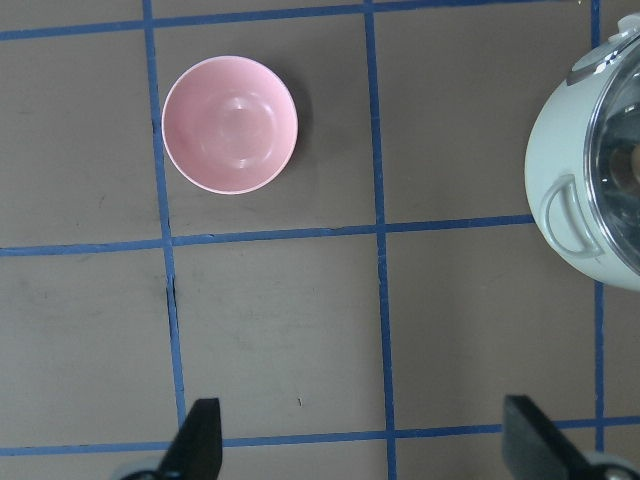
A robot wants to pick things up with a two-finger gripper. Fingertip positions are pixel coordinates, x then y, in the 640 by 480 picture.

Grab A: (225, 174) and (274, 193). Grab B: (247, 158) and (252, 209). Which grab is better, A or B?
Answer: B

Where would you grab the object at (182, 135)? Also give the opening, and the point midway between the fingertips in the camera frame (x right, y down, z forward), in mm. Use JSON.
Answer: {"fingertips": [[174, 182], [232, 148]], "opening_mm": 72, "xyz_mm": [-128, -78, 488]}

